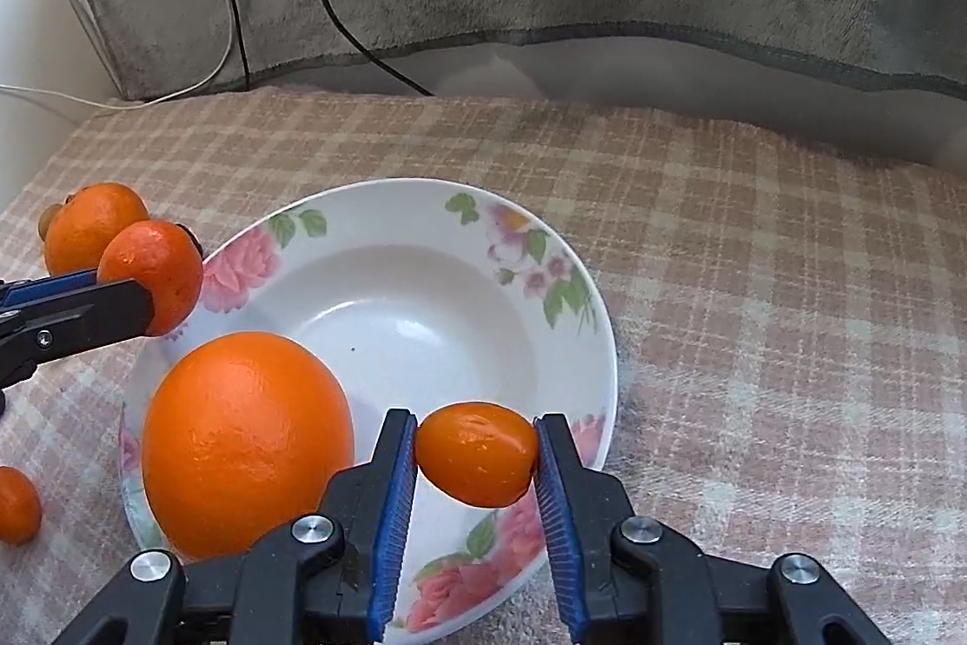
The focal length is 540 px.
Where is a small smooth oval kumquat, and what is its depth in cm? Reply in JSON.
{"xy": [480, 455], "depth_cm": 10.9}
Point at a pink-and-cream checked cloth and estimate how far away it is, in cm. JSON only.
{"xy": [814, 309], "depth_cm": 18.5}
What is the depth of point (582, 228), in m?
0.232
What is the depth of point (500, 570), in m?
0.125
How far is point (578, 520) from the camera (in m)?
0.084
